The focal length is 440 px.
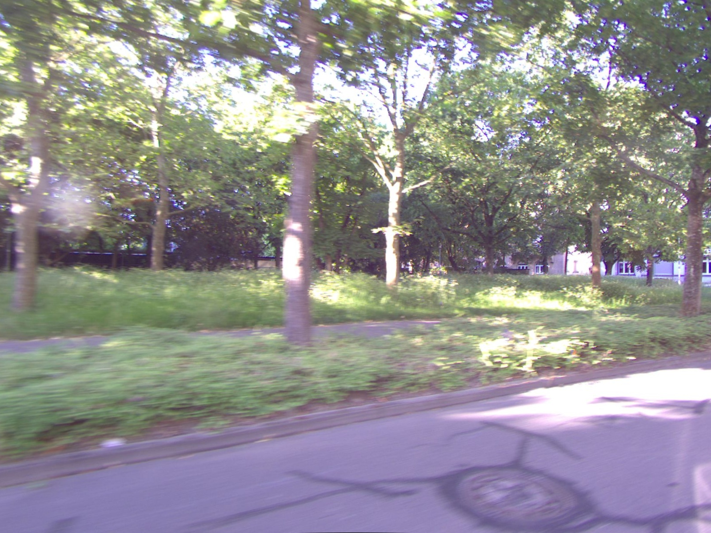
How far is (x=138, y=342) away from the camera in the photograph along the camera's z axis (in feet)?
18.8

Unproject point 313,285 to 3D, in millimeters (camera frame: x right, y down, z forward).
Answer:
(-1133, 503, 11866)

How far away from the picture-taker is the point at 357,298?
11.8m

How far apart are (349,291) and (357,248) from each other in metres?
5.68

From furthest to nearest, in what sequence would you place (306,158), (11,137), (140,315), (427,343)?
1. (11,137)
2. (140,315)
3. (427,343)
4. (306,158)

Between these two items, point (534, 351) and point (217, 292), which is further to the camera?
point (217, 292)

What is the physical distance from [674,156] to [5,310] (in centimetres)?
1653

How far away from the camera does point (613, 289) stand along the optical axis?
19.2 metres

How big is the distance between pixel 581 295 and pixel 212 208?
62.0 ft

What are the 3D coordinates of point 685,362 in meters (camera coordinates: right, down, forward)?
(6.04, 1.69, 7.97)

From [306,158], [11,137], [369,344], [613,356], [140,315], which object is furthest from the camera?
[11,137]

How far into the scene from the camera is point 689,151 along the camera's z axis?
9861 millimetres

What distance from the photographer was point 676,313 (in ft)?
36.2

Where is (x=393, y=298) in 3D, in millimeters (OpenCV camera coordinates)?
(1212, 971, 13799)

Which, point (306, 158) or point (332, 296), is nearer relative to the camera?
point (306, 158)

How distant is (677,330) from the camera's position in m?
8.69

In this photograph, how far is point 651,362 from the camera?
7.80 metres

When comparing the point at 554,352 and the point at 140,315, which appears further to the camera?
the point at 140,315

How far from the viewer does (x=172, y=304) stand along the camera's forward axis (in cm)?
998

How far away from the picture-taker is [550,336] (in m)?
7.16

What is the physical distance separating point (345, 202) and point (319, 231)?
153 cm

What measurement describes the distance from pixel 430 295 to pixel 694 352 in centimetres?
722

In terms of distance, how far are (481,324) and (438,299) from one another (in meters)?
6.23
